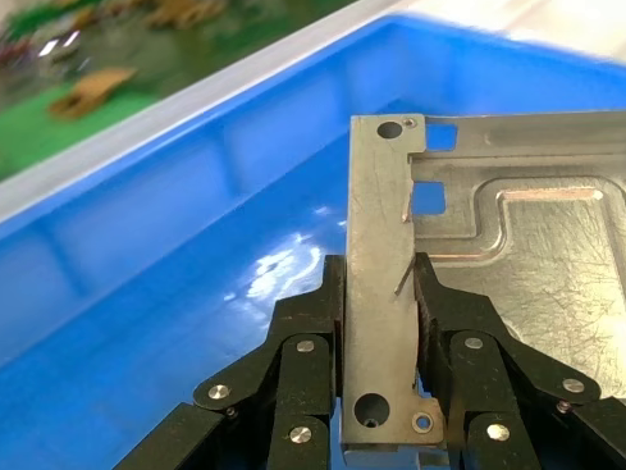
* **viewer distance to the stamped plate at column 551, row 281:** 0.176 meters
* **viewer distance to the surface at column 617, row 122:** 0.190 meters
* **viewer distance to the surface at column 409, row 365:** 0.145 meters
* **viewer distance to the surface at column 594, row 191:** 0.192 meters
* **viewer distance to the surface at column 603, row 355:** 0.161 meters
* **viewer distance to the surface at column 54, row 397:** 0.286 meters
